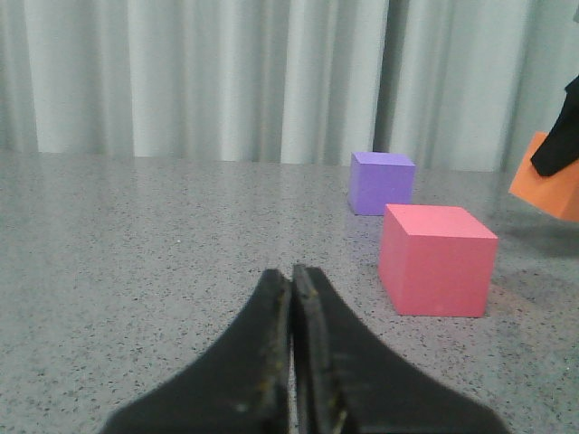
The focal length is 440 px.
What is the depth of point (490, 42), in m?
0.653
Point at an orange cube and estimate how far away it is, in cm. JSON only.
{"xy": [554, 194], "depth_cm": 38.5}
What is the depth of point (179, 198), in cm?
51.3
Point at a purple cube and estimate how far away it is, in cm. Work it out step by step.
Position in the image: (381, 175)
Endpoints: (379, 215), (383, 153)
Size in the image = √((383 - 379)² + (215 - 153)²) = 62 px
Real size ≈ 7.0 cm
Depth = focal length × real size / size in the image = 440 × 7.0 / 62 = 49.7 cm
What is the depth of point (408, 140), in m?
0.688
